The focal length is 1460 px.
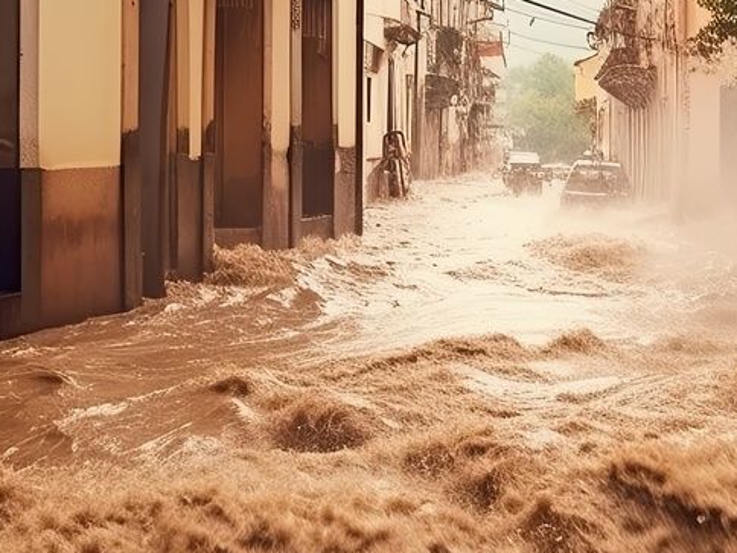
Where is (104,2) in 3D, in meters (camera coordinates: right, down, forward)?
(-2.18, -2.27, 12.21)

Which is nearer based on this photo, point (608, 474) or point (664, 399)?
point (608, 474)

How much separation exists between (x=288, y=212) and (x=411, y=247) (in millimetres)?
3955

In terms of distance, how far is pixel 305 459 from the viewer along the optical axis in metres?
7.57

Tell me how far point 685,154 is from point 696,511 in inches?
1010

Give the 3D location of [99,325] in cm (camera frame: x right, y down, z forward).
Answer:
(-211, 37, 1181)

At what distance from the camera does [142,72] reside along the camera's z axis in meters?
13.4

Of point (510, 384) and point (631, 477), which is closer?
point (631, 477)

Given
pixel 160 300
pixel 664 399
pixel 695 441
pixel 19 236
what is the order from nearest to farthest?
pixel 695 441
pixel 664 399
pixel 19 236
pixel 160 300

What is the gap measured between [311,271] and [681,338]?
17.2ft

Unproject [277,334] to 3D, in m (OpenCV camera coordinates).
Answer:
(-0.73, 0.47, 12.18)

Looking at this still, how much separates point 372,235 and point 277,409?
13.8 meters

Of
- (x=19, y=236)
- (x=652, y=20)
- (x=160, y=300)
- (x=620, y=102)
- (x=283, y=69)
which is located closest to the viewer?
(x=19, y=236)

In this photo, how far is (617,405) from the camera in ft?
29.8

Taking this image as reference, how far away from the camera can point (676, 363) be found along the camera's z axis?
1079cm

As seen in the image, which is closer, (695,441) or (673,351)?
(695,441)

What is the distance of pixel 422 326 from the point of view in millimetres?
12895

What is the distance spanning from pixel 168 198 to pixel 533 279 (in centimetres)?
567

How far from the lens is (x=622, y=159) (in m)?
55.0

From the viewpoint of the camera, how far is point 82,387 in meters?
9.33

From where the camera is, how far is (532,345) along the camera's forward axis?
11688 mm

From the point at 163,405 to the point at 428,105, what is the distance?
151ft

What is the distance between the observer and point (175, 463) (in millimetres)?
7561
